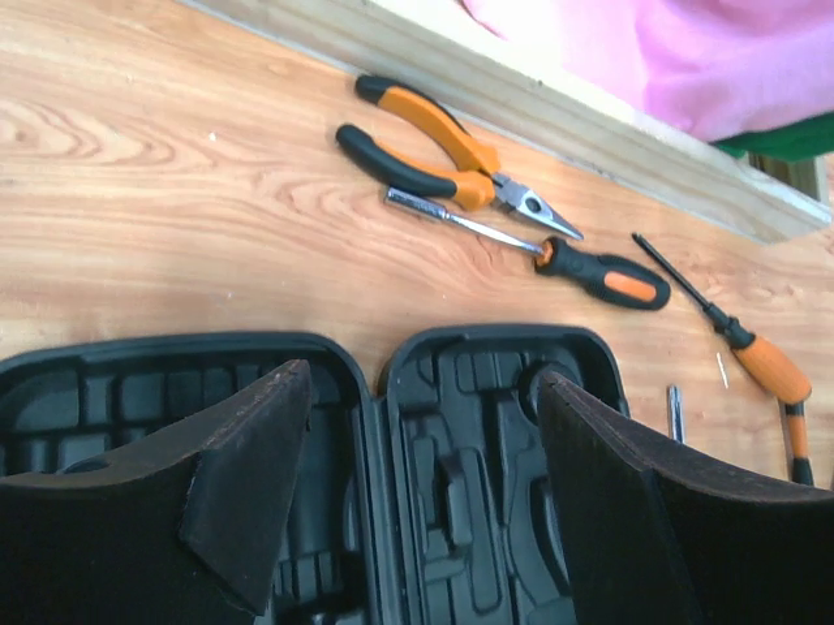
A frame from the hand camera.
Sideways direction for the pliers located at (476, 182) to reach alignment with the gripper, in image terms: left.
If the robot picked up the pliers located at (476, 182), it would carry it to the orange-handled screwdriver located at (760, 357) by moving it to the right in the frame.
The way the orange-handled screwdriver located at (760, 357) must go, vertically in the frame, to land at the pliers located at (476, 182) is up.
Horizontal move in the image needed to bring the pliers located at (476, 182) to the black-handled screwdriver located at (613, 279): right.
